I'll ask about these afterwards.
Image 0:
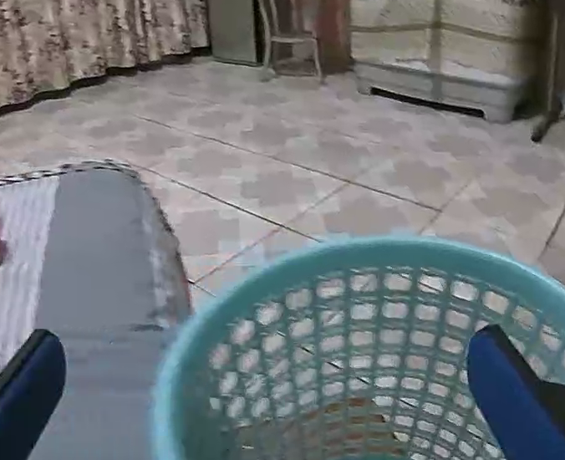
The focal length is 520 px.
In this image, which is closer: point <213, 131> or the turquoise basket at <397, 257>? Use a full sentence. Comparing point <213, 131> with the turquoise basket at <397, 257>, the nearer to the camera is the turquoise basket at <397, 257>.
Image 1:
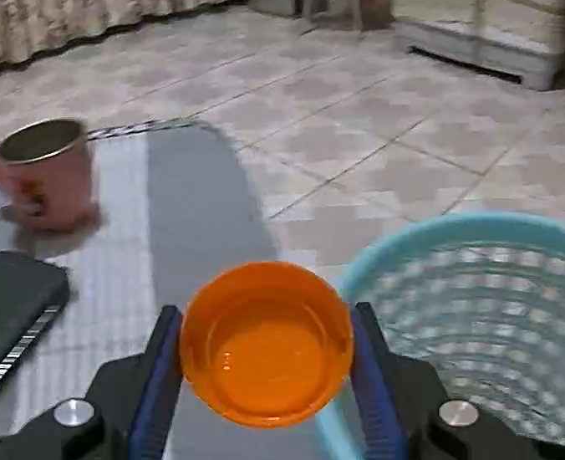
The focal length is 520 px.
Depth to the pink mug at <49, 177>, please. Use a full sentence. The picture puts the pink mug at <49, 177> at a depth of 0.34 meters.
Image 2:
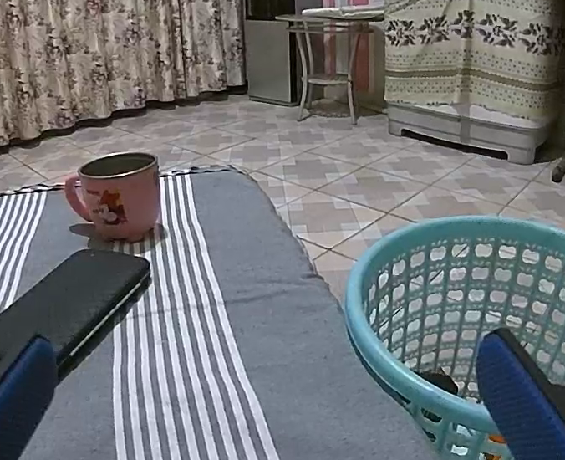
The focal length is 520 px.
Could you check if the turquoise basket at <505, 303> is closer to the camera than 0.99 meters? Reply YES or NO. YES
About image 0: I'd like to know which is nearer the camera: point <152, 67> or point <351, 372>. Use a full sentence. Of point <152, 67> and point <351, 372>, the camera is closer to point <351, 372>.
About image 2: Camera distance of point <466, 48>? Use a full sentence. Point <466, 48> lies at roughly 1.95 meters from the camera.
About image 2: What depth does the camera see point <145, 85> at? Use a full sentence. The camera is separated from point <145, 85> by 2.84 meters.
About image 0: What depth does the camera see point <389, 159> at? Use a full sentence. In camera coordinates, point <389, 159> has a depth of 1.64 meters.
